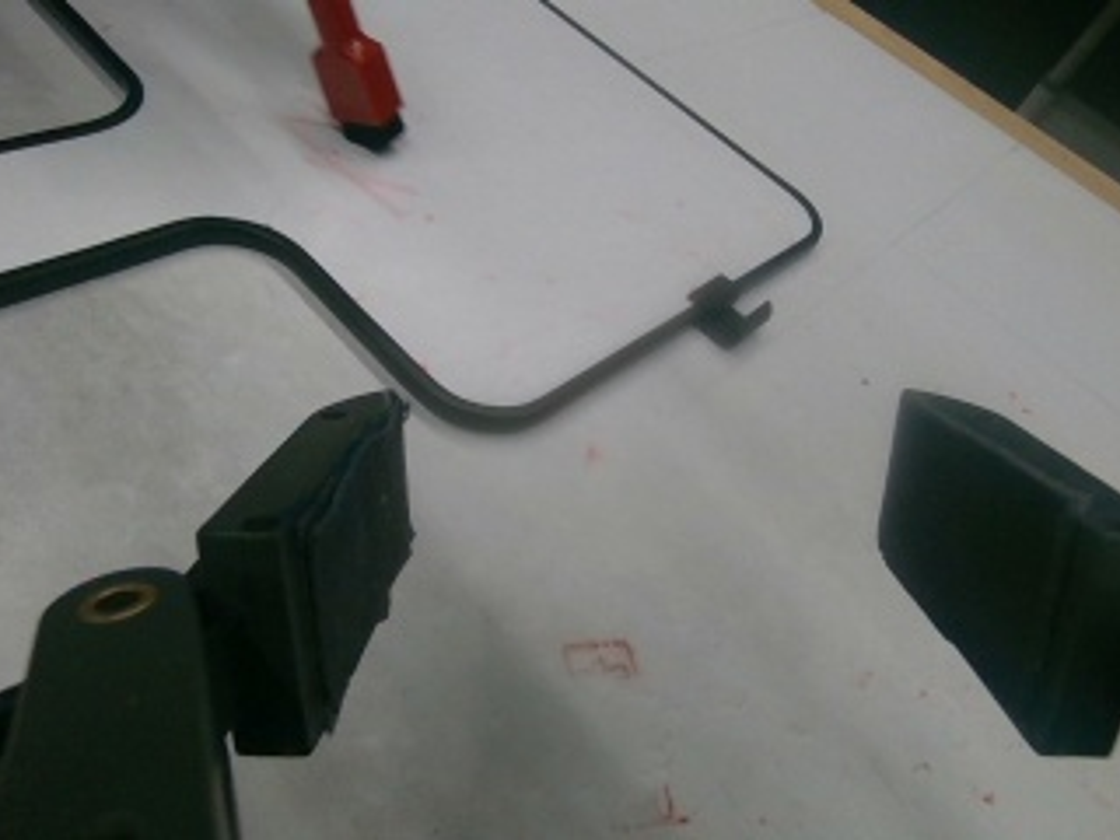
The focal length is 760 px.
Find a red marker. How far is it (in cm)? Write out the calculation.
Position in the image: (355, 71)
Opposite edges: (320, 83), (387, 61)
Apparent size = sqrt((387 - 320)^2 + (83 - 61)^2) = 71 px
Physical size ≈ 1.9 cm
Depth = focal length * physical size / apparent size = 760 * 1.9 / 71 = 20.3 cm
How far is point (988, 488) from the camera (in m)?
0.08
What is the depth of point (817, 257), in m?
0.24
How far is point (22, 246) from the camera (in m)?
0.15
